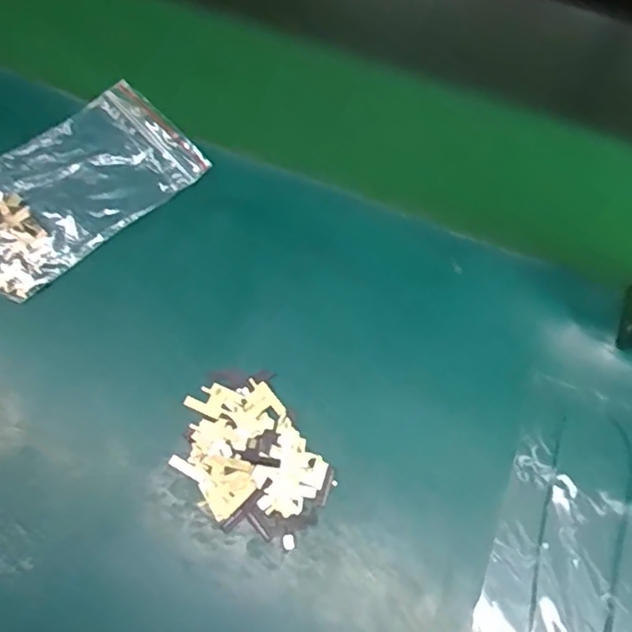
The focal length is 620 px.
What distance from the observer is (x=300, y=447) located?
1.108 ft

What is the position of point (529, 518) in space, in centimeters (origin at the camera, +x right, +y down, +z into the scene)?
(11.2, 10.6, 32.9)

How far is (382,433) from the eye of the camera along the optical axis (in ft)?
1.133

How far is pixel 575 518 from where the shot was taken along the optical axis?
329mm

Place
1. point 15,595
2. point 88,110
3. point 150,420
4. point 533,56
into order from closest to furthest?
point 15,595 → point 150,420 → point 88,110 → point 533,56

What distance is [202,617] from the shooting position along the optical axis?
303 millimetres

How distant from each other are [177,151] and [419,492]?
0.860ft

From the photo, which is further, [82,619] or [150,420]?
[150,420]

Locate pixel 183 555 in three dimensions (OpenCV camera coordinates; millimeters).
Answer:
(-67, 120, 315)

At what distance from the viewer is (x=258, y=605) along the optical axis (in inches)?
12.08

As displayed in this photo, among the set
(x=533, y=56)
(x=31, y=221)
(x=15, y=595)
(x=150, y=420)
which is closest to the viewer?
(x=15, y=595)

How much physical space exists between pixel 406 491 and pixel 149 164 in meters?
0.261

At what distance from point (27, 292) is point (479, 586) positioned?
29.8cm

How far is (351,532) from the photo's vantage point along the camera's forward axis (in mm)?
322

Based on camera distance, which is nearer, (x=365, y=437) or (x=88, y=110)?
(x=365, y=437)

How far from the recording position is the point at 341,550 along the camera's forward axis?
1.043 ft

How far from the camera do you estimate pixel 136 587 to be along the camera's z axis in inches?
12.09

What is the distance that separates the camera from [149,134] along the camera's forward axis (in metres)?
0.419

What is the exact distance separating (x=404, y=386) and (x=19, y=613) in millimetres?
223

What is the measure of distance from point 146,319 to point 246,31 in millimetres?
815

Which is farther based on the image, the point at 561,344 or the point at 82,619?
the point at 561,344

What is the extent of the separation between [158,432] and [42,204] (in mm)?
168

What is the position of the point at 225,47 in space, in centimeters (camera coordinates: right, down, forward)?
(-15.3, -45.7, 105.1)
